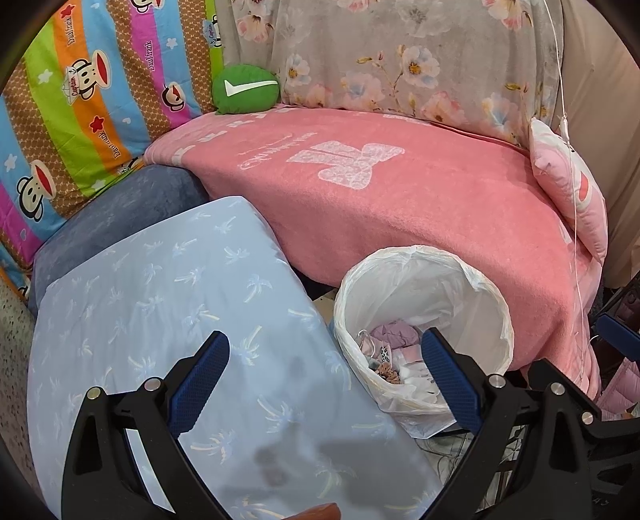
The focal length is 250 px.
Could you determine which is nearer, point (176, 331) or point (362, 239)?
point (176, 331)

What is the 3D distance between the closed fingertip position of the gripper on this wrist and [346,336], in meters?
0.146

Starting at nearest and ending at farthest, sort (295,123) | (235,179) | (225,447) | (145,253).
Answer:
(225,447) < (145,253) < (235,179) < (295,123)

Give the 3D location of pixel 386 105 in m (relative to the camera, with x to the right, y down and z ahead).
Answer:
(0.252, -0.652, 0.854)

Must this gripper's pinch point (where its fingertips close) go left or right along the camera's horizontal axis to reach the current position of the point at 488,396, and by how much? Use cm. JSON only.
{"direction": "right", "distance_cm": 5.4}

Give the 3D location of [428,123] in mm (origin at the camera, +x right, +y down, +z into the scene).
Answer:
(408, -551, 806)

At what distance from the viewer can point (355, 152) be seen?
57.4 centimetres

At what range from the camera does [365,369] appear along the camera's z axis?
0.784 ft

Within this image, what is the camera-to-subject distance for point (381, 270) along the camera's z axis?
0.368 meters

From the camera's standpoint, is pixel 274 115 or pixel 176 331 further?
pixel 274 115

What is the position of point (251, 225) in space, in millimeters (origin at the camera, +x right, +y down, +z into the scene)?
(-140, -68, 448)

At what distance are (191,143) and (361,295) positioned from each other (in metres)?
0.825

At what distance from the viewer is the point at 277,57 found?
892 mm

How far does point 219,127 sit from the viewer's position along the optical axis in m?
0.847

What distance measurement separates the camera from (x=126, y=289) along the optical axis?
337 mm

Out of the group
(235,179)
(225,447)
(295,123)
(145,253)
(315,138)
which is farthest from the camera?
(295,123)

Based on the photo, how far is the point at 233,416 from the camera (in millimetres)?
215

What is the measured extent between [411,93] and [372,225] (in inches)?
28.59

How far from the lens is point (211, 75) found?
0.889 meters

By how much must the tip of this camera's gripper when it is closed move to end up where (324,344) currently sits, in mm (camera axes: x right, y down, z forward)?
(-1, 63, 150)

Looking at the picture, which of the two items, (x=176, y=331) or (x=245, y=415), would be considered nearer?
(x=245, y=415)

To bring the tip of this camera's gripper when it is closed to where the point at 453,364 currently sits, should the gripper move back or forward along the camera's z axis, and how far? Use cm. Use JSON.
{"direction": "back", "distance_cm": 5.2}

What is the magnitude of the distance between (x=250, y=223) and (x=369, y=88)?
81.4 centimetres

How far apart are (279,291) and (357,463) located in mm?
242

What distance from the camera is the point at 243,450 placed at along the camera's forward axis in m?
0.188

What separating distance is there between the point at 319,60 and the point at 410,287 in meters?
1.026

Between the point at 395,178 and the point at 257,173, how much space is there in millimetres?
305
